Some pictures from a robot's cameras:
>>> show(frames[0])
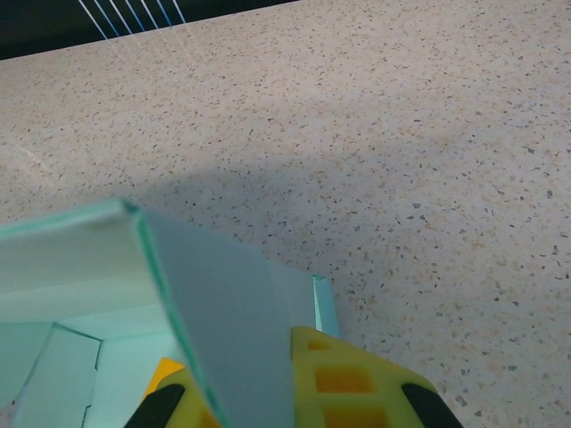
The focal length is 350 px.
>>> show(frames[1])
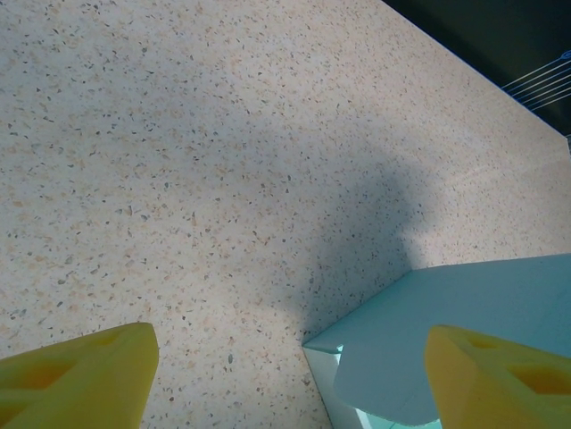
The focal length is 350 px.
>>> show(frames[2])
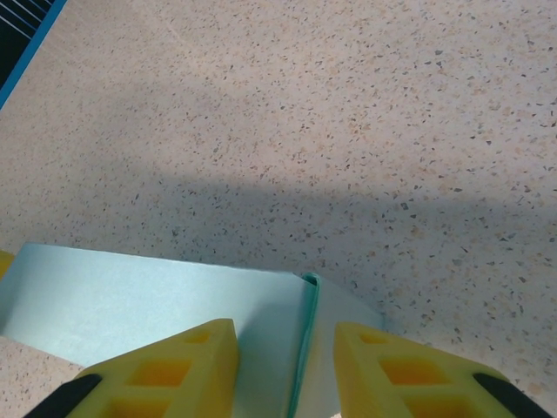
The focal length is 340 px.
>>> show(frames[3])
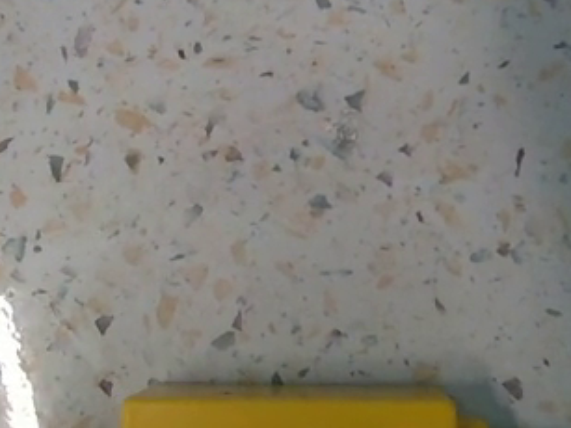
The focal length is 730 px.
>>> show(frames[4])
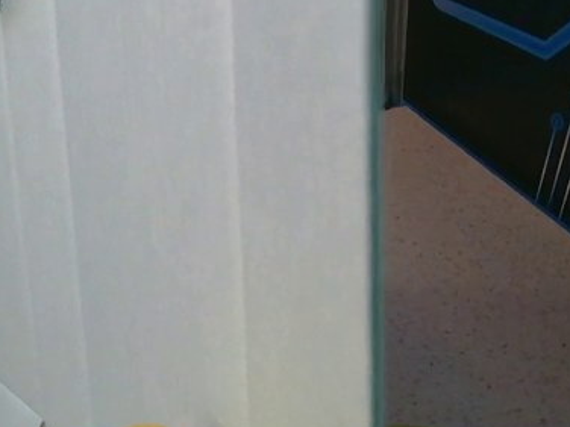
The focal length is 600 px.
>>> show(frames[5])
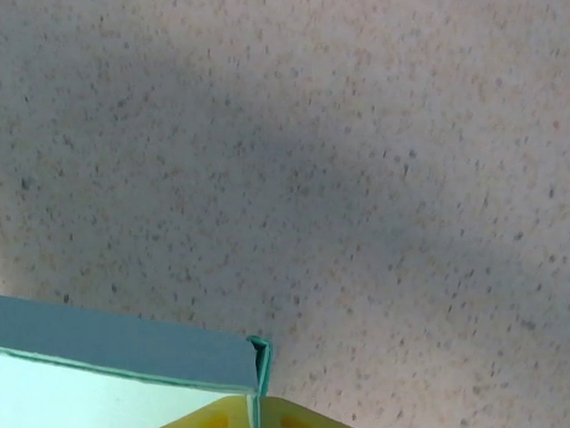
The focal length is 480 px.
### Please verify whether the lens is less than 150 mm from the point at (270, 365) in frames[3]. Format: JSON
{"answer": true}

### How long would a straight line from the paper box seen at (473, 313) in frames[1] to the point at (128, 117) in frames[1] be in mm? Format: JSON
{"answer_mm": 247}

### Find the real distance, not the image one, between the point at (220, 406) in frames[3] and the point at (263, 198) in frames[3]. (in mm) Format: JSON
{"answer_mm": 30}

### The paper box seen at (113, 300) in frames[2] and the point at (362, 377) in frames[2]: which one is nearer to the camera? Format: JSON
{"answer": "point at (362, 377) in frames[2]"}

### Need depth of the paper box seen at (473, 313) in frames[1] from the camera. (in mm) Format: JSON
{"answer_mm": 209}

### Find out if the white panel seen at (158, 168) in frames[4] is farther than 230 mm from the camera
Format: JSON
{"answer": false}

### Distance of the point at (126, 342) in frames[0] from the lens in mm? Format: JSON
{"answer_mm": 202}

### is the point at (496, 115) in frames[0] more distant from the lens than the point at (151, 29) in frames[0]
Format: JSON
{"answer": false}

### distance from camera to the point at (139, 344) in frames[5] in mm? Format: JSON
{"answer_mm": 95}

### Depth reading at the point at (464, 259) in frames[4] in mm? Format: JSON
{"answer_mm": 576}

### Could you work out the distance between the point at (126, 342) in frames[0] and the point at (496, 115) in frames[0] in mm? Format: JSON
{"answer_mm": 274}

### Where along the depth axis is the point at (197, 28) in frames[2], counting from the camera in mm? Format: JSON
{"answer_mm": 349}

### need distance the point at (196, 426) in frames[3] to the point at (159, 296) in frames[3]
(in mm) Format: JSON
{"answer_mm": 22}

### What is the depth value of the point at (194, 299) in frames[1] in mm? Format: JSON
{"answer_mm": 221}

